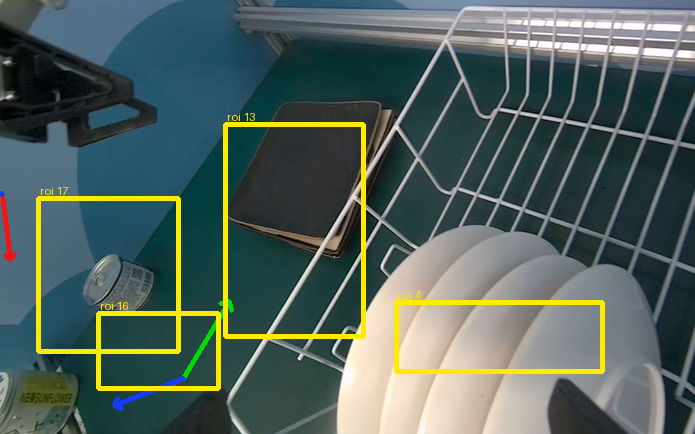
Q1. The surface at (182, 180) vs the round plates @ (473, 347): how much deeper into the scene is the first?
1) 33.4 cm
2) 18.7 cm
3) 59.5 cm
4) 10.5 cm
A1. 3

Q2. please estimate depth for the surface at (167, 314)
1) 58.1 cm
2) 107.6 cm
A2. 1

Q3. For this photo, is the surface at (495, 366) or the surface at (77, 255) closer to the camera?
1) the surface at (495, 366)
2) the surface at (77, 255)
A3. 1

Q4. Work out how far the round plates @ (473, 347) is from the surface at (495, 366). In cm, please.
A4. 1.3 cm

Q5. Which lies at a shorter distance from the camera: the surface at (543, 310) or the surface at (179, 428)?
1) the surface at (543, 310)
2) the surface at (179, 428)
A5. 2

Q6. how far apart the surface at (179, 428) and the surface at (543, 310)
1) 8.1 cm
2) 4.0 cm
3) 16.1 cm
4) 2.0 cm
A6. 3

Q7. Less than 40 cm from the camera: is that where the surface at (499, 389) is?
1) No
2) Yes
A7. 2

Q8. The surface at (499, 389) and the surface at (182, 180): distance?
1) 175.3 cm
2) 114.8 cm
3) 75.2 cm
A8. 3

